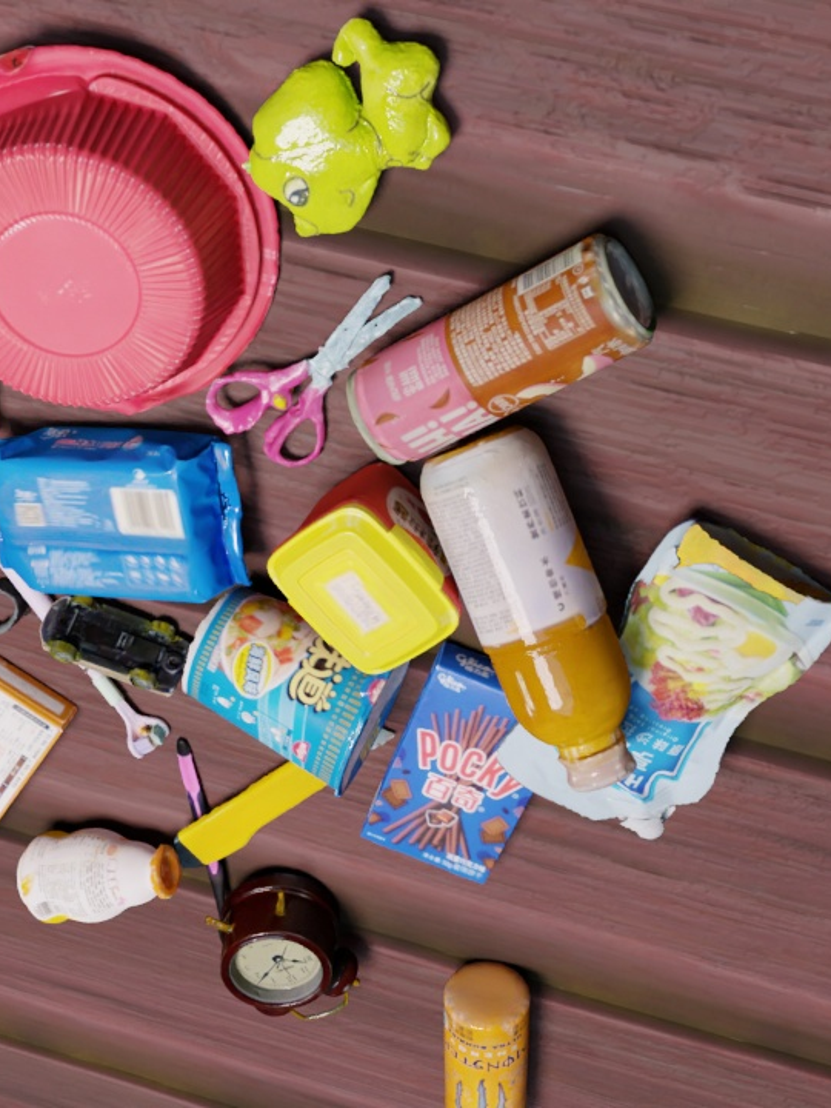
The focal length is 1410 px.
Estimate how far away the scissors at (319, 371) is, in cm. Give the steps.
Edges: (220, 429), (422, 301)
Real size across the line of sight ≈ 12.5 cm
Apparent size = √((422 - 220)² + (429 - 301)²) = 239 px
Depth = focal length × real size / apparent size = 1410 × 12.5 / 239 = 73.7 cm
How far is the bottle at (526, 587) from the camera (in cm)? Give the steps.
Edges: (470, 441), (607, 785)
Real size across the line of sight ≈ 19.0 cm
Apparent size = √((607 - 470)² + (785 - 441)²) = 370 px
Depth = focal length × real size / apparent size = 1410 × 19.0 / 370 = 72.4 cm
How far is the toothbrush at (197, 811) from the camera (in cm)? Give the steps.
Edges: (182, 738), (225, 914)
Real size across the line of sight ≈ 12.4 cm
Apparent size = √((225 - 182)² + (914 - 738)²) = 181 px
Depth = focal length × real size / apparent size = 1410 × 12.4 / 181 = 96.6 cm
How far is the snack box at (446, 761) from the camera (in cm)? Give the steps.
Edges: (484, 655), (399, 852)
Real size across the line of sight ≈ 13.1 cm
Apparent size = √((484 - 399)² + (852 - 655)²) = 215 px
Depth = focal length × real size / apparent size = 1410 × 13.1 / 215 = 85.9 cm
